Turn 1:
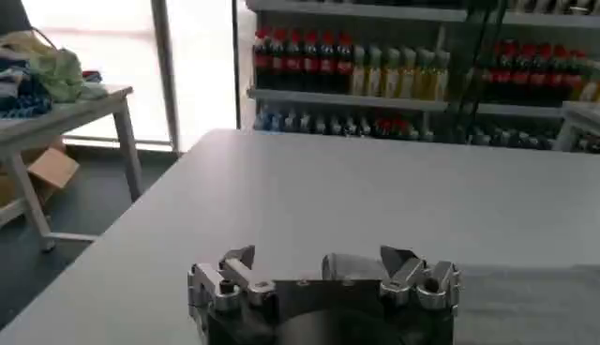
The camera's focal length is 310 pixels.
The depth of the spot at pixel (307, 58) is 1.33 m.
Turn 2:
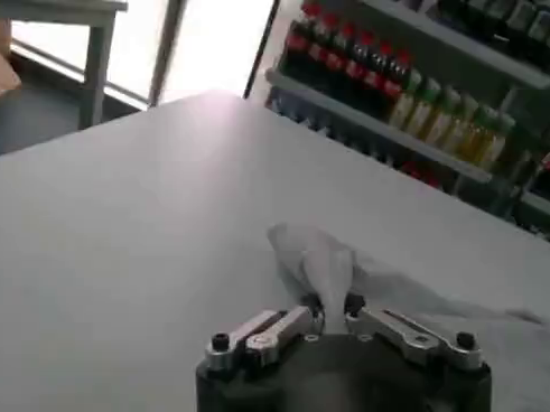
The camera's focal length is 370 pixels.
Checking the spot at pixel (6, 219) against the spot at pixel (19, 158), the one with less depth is the spot at pixel (6, 219).
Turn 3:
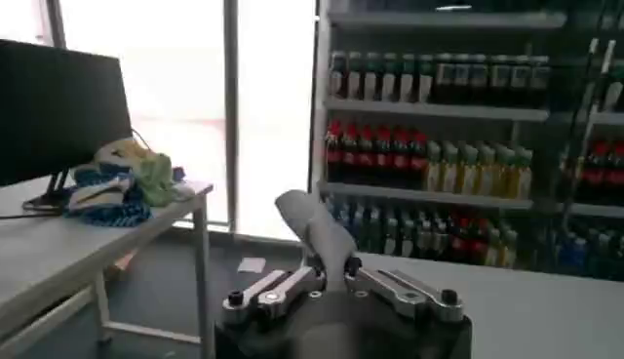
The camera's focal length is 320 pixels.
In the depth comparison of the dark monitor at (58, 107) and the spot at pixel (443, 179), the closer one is the dark monitor at (58, 107).
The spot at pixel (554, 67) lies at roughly 1.23 m from the camera.
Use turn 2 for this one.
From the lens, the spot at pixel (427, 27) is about 1.16 m away.
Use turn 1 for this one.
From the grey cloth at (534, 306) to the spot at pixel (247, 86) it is 1.34 m.
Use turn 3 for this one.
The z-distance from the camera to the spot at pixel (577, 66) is 1.12 m.
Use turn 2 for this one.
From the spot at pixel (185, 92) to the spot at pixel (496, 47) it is 1.54 m.
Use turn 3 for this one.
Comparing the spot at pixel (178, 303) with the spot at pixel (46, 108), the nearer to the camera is the spot at pixel (46, 108).
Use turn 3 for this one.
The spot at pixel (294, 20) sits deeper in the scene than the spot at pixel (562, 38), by 0.70 m.
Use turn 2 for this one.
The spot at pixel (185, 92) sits 2.10 m from the camera.
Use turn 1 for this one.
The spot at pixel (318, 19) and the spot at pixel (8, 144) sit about 1.34 m from each other.
